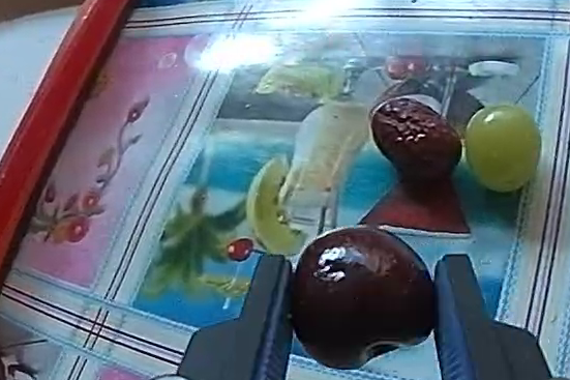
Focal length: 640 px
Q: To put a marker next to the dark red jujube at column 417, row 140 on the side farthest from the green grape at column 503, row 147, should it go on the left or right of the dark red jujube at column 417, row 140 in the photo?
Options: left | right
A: left
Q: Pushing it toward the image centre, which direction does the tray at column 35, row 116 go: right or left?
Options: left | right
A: right
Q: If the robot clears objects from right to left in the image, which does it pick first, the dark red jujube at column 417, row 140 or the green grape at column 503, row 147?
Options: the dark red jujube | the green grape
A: the green grape
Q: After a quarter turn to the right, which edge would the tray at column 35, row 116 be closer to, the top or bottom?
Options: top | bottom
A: top
